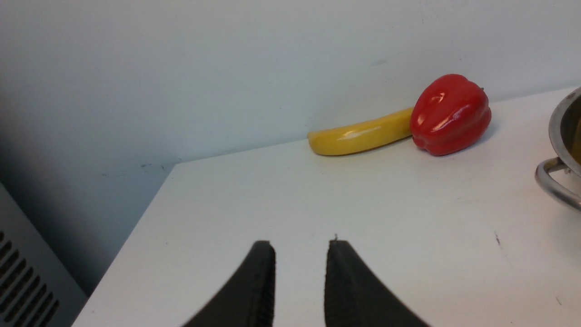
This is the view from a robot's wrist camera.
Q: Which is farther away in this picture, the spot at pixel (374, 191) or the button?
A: Can't see any button.
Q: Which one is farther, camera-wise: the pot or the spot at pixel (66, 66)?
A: spot at pixel (66, 66)
